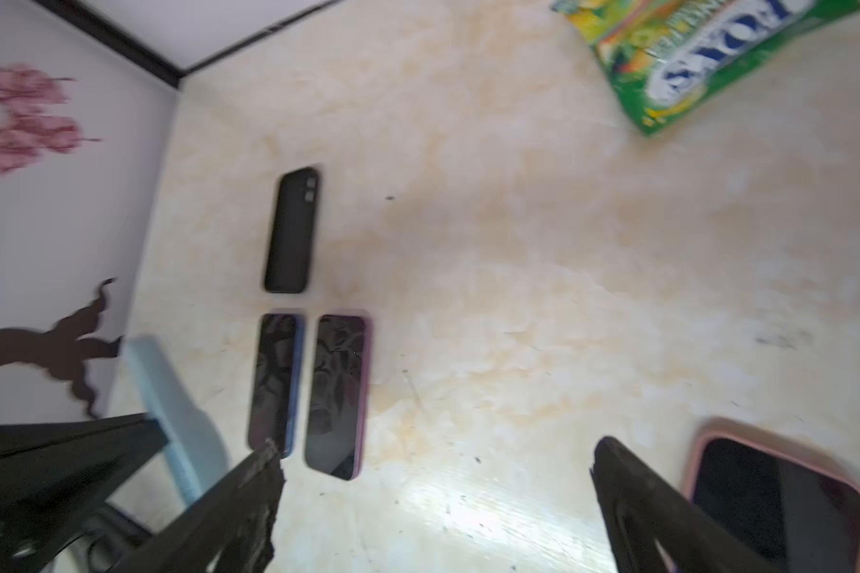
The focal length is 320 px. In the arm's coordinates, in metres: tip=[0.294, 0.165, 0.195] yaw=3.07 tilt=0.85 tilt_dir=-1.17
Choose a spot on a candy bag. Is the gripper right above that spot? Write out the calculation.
Candy bag: pixel (671, 49)
Going straight down, the gripper lands at: (538, 400)
Offset right in the picture ~ 0.119 m
Offset up in the picture ~ 0.235 m
Picture right, in the arm's axes = (cos(yaw), sin(yaw)) = (cos(3.07), sin(3.07)) = (-0.997, 0.072)
Picture up, in the arm's axes = (-sin(yaw), cos(yaw)) = (-0.072, -0.997)
Move = offset right * picture right + offset up * picture up = 0.119 * (-0.997, 0.072) + 0.235 * (-0.072, -0.997) = (-0.136, -0.226) m
New position = tip + move = (0.294, 0.165) + (-0.136, -0.226) = (0.158, -0.061) m
Distance to move = sqrt((-0.136)**2 + (-0.226)**2) = 0.264 m
Lined up (within 0.02 m)? 0.264 >= 0.02, so no
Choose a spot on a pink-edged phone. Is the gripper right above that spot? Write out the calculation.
Pink-edged phone: pixel (776, 492)
Going straight down, the gripper lands at: (538, 400)
Offset right in the picture ~ 0.126 m
Offset up in the picture ~ -0.039 m
Picture right, in the arm's axes = (cos(yaw), sin(yaw)) = (cos(3.07), sin(3.07)) = (-0.997, 0.072)
Picture up, in the arm's axes = (-sin(yaw), cos(yaw)) = (-0.072, -0.997)
Move = offset right * picture right + offset up * picture up = 0.126 * (-0.997, 0.072) + (-0.039) * (-0.072, -0.997) = (-0.123, 0.048) m
New position = tip + move = (0.294, 0.165) + (-0.123, 0.048) = (0.171, 0.213) m
Distance to move = sqrt((-0.123)**2 + 0.048**2) = 0.132 m
Lined up (within 0.02 m)? 0.132 >= 0.02, so no
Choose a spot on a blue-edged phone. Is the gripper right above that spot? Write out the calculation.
Blue-edged phone: pixel (278, 362)
Going straight down, the gripper lands at: (538, 400)
Offset right in the picture ~ -0.287 m
Offset up in the picture ~ 0.030 m
Picture right, in the arm's axes = (cos(yaw), sin(yaw)) = (cos(3.07), sin(3.07)) = (-0.997, 0.072)
Picture up, in the arm's axes = (-sin(yaw), cos(yaw)) = (-0.072, -0.997)
Move = offset right * picture right + offset up * picture up = -0.287 * (-0.997, 0.072) + 0.030 * (-0.072, -0.997) = (0.284, -0.051) m
New position = tip + move = (0.294, 0.165) + (0.284, -0.051) = (0.578, 0.114) m
Distance to move = sqrt(0.284**2 + (-0.051)**2) = 0.289 m
Lined up (within 0.02 m)? 0.289 >= 0.02, so no
